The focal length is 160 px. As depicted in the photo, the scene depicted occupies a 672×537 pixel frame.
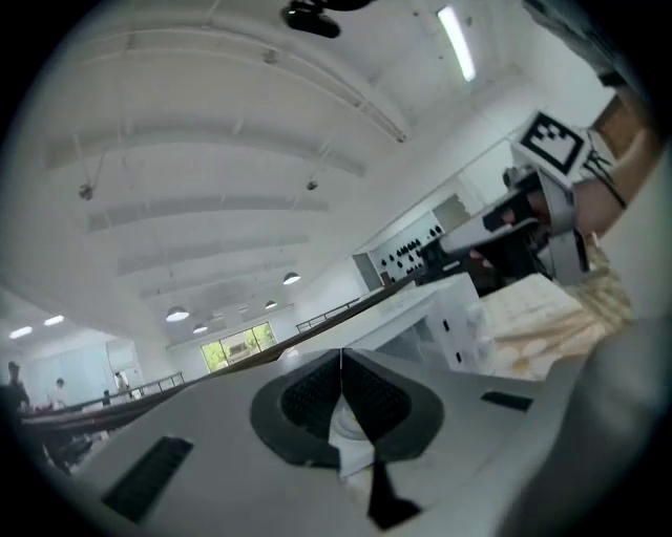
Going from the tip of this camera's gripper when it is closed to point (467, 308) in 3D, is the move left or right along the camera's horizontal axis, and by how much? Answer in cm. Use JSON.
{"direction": "right", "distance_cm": 24.1}

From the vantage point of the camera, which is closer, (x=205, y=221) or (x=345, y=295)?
(x=205, y=221)

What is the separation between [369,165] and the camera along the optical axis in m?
3.409

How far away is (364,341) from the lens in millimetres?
235

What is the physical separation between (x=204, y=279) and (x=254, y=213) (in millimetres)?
2903

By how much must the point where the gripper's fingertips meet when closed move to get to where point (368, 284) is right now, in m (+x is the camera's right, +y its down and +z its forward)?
(0.925, 0.478, 4.909)

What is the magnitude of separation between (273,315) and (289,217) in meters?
4.700

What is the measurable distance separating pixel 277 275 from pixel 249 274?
126.3 cm

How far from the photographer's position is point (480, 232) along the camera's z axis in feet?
0.403

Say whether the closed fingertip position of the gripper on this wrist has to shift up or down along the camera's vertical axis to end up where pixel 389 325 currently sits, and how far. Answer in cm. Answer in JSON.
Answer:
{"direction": "down", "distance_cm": 4.3}

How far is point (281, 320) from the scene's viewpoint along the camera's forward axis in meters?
6.798

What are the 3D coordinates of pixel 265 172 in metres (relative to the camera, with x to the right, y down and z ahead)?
(-1.383, -1.801, 2.546)

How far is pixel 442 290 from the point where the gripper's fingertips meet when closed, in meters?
0.248

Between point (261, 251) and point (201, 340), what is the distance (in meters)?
4.658

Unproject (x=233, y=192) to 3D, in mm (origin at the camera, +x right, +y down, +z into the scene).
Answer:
(-2054, -1484, 2582)

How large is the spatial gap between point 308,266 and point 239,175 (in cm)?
409.1

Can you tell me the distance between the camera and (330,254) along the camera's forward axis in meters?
5.027

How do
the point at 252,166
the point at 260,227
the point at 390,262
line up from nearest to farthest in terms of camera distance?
the point at 252,166
the point at 260,227
the point at 390,262

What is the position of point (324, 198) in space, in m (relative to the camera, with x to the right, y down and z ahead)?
(-0.384, -1.911, 4.117)

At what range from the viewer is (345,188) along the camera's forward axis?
4.010 metres

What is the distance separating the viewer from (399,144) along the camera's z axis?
2.798m

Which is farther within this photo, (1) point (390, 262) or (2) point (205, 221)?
(1) point (390, 262)

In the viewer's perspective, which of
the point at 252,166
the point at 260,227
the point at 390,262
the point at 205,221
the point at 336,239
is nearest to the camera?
the point at 252,166

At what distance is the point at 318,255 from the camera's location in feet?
17.841

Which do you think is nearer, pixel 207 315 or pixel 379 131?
pixel 379 131

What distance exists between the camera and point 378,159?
10.789ft

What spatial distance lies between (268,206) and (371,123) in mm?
2668
